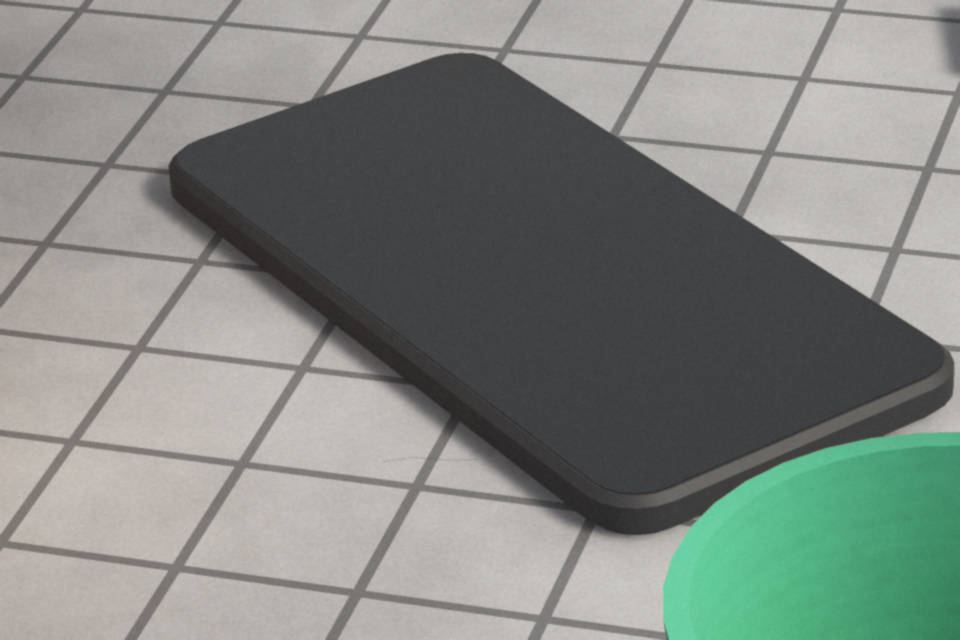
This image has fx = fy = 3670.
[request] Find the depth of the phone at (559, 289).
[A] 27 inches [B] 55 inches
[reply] A
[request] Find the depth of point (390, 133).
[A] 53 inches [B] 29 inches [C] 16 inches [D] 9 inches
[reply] B
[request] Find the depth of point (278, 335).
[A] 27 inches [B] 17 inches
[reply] A
